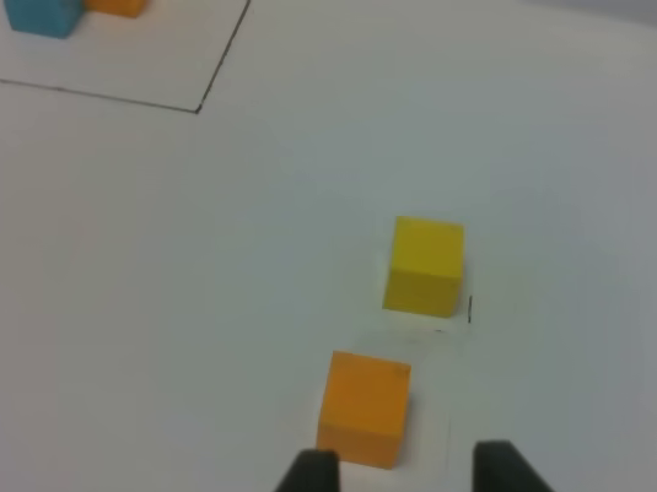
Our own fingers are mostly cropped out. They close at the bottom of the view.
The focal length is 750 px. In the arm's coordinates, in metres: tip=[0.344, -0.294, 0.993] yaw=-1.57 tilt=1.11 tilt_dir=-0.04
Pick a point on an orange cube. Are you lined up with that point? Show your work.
Orange cube: at (366, 409)
Where the gripper would land, going straight down: below the image
Gap right in the image ≈ 0.016 m
Gap up in the image ≈ 0.134 m
Image right, in the arm's axes = (cos(yaw), sin(yaw)) = (cos(-1.57), sin(-1.57)) = (0.001, -1.000)
Image up, in the arm's axes = (-sin(yaw), cos(yaw)) = (1.000, 0.001)
Move = gap right × image right + gap up × image up = 0.016 × (0.001, -1.000) + 0.134 × (1.000, 0.001) = (0.134, -0.016) m
New position = tip + move = (0.344, -0.294) + (0.134, -0.016) = (0.478, -0.310) m
Length of the move = √(0.134² + (-0.016)²) = 0.135 m
Lined up (within 0.02 m)? 0.135 ≥ 0.02, so no
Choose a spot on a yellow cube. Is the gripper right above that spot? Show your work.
Yellow cube: at (424, 263)
Where the gripper would land, going straight down: below the image
Gap right in the image ≈ 0.049 m
Gap up in the image ≈ 0.226 m
Image right, in the arm's axes = (cos(yaw), sin(yaw)) = (cos(-1.57), sin(-1.57)) = (0.001, -1.000)
Image up, in the arm's axes = (-sin(yaw), cos(yaw)) = (1.000, 0.001)
Move = gap right × image right + gap up × image up = 0.049 × (0.001, -1.000) + 0.226 × (1.000, 0.001) = (0.226, -0.049) m
New position = tip + move = (0.344, -0.294) + (0.226, -0.049) = (0.570, -0.343) m
Length of the move = √(0.226² + (-0.049)²) = 0.231 m
Lined up (within 0.02 m)? 0.231 ≥ 0.02, so no
